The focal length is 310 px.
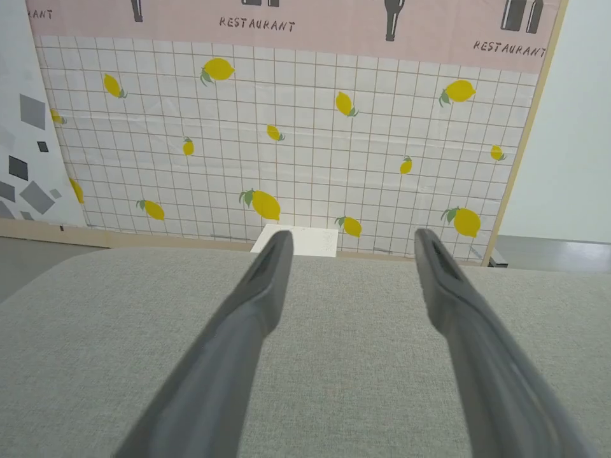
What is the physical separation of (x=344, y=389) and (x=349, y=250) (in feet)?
2.512

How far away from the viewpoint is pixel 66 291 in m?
0.361

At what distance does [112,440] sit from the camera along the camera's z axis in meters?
0.208

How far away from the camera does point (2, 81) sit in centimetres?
87.6

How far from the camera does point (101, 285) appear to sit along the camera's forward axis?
36.9cm

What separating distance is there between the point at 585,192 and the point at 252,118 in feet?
3.736

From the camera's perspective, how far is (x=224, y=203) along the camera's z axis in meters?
0.969

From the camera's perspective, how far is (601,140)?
89.3 centimetres

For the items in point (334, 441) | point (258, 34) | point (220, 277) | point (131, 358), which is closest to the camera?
point (334, 441)

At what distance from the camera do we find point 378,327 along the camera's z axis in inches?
11.62

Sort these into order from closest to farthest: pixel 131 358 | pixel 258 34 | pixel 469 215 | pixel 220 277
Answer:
pixel 131 358, pixel 220 277, pixel 258 34, pixel 469 215

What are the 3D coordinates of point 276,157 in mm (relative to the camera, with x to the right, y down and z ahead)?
(-80, -200, 880)

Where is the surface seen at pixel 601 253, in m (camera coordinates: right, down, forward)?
(1.115, 0.096, 1.050)

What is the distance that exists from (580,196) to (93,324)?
4.471 feet

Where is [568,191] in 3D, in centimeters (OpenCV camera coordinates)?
(91.8, -13.1, 98.6)

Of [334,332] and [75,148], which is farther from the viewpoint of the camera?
[75,148]

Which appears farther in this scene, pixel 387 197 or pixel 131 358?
pixel 387 197

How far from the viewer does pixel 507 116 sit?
2.424ft

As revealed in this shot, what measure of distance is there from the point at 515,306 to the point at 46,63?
1161mm

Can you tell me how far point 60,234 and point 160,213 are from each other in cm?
38.5

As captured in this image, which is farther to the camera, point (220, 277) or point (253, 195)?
point (253, 195)

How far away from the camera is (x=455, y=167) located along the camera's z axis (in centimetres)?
81.8

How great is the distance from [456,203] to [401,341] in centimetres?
70.7
